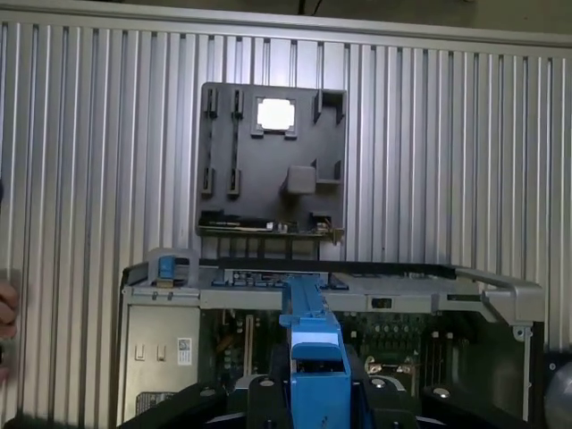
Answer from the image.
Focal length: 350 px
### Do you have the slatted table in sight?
Yes

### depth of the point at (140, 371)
Approx. 33 cm

